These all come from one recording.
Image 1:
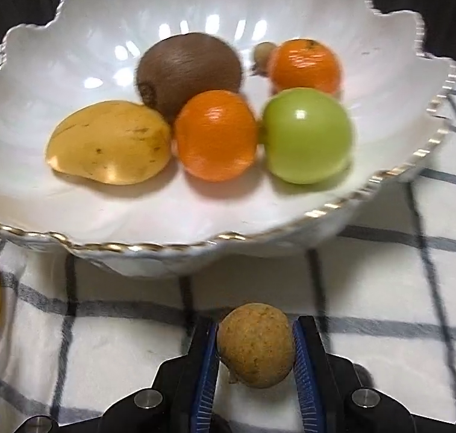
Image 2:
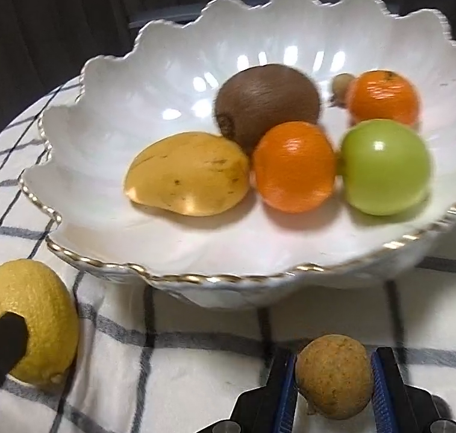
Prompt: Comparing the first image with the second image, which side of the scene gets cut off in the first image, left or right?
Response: left

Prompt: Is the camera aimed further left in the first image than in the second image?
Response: no

